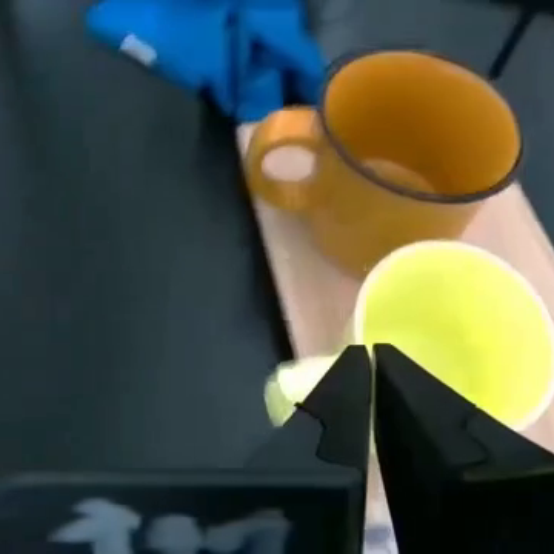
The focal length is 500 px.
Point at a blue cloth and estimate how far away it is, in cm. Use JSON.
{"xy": [233, 48], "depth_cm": 42.3}
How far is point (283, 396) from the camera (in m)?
0.194
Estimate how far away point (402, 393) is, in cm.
7.9
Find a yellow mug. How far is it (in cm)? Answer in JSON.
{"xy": [448, 305], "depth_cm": 24.4}
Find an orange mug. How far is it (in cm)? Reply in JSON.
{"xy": [411, 137], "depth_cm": 30.4}
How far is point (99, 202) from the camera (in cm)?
35.4
